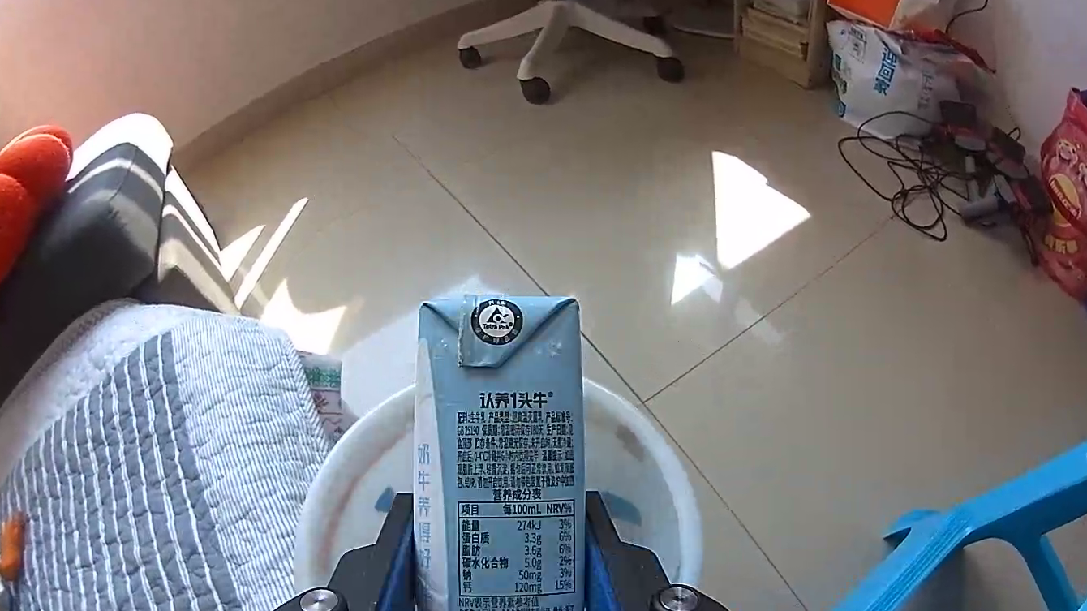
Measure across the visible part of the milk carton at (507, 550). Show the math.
True size ≈ 3.5 cm
Endpoints: (415, 550), (584, 550)
Apparent size = 584 - 415 = 169 px
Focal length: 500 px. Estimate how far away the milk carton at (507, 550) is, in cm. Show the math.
Distance = focal length · true size / apparent size = 500 · 3.5 / 169 = 10.4 cm
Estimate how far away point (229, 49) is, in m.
1.075
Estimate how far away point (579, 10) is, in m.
0.945
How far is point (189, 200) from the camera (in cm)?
81.2
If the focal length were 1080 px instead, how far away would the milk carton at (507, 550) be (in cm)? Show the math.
Distance = focal length · true size / apparent size = 1080 · 3.5 / 169 = 22.4 cm
